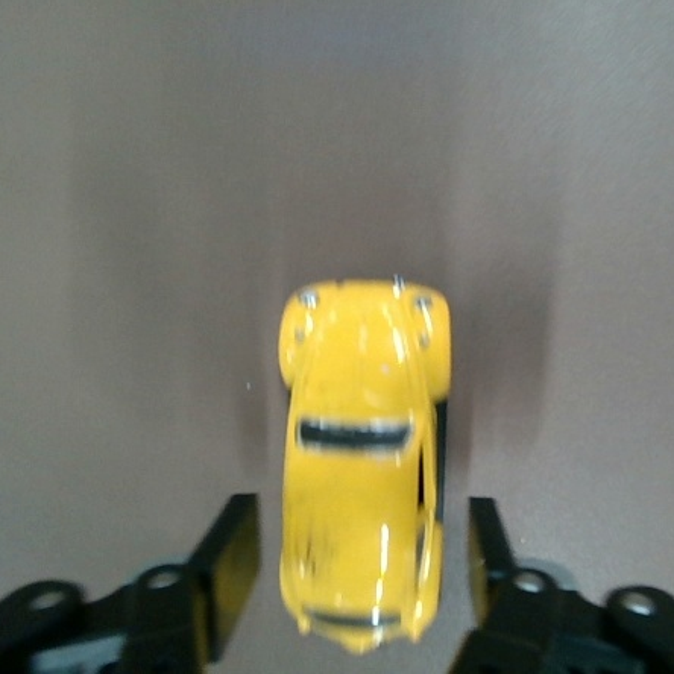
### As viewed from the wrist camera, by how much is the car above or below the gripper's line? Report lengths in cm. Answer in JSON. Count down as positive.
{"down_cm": -5.5}

